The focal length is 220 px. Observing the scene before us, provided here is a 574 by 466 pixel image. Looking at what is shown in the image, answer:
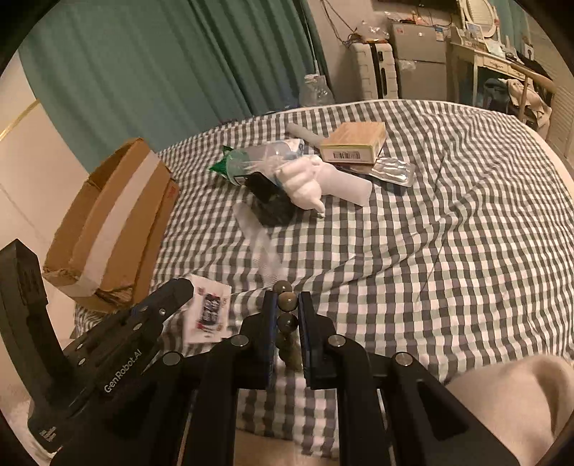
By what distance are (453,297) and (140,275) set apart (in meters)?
0.398

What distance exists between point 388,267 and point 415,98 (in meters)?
1.620

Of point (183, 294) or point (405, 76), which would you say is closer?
point (183, 294)

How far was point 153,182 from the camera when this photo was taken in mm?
325

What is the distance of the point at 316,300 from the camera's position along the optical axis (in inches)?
8.38

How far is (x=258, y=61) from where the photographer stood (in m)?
1.458

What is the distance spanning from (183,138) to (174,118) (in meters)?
0.149

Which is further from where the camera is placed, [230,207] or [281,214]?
[230,207]

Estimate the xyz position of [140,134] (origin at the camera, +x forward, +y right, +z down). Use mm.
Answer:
(863, -755, -547)

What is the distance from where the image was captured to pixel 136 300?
0.262 meters

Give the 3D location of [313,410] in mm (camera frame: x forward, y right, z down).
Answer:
(153, 23, 152)

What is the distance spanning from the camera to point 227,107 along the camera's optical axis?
1679mm

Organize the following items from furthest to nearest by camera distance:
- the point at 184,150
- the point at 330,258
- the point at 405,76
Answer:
the point at 405,76 > the point at 184,150 > the point at 330,258

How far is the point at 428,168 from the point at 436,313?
0.664 ft

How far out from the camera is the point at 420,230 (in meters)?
0.217

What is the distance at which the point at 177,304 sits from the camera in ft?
0.482

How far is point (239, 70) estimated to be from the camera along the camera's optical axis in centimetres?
152.5

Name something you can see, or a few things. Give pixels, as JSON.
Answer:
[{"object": "sachet", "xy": [207, 313]}]
